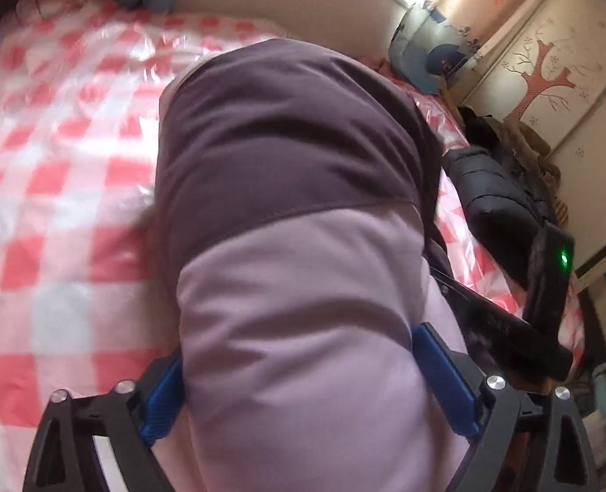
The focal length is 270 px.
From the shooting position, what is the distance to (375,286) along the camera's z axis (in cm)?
9.3

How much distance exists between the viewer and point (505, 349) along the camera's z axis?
0.489 feet

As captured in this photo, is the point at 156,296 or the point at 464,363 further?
the point at 156,296

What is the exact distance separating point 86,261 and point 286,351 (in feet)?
0.666

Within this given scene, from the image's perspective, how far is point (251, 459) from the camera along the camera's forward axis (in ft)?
0.211

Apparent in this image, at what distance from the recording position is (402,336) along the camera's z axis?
0.321 ft

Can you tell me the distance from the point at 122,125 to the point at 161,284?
240 millimetres

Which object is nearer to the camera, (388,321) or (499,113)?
(388,321)

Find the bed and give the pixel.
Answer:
(46, 227)

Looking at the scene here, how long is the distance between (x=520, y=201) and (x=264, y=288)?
2.439 ft

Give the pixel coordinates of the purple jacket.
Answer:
(292, 235)

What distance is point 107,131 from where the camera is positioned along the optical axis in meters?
0.254

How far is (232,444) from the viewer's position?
69 mm

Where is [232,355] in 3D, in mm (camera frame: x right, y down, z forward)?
(-22, 34, 77)

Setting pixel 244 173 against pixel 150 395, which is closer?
pixel 150 395

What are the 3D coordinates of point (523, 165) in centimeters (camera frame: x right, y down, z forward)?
(92.0, -35.5, 81.9)

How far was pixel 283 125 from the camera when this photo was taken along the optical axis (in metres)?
0.099

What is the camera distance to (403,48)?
86.8 centimetres

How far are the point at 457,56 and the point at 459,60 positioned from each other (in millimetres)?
38
